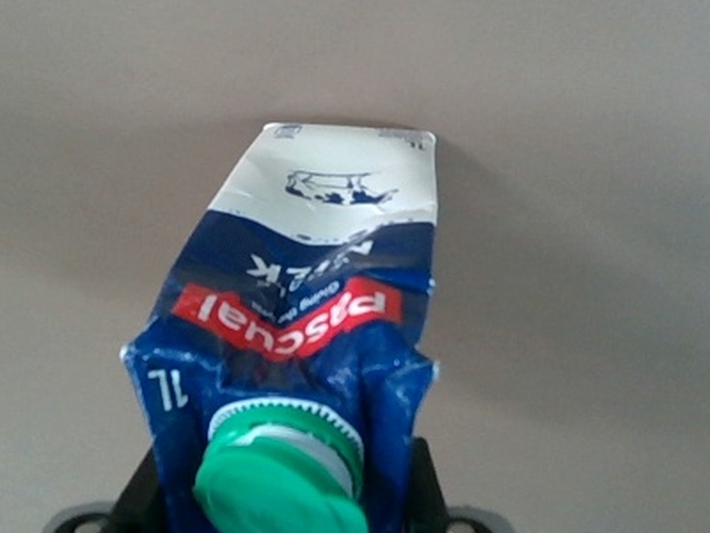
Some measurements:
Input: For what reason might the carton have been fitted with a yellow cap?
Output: The cap on the carton is green, not yellow.
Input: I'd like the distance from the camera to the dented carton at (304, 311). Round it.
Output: 15 centimetres.
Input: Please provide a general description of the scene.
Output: A crumpled blue and white Pascual milk carton with a green screw cap appears upside down against a plain greyish-beige surface. Its front bears a red brand banner and a drawing of a cow. Black gripper parts are visible on either side of the carton at the bottom of the view.
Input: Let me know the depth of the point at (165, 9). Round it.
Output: 29 centimetres.
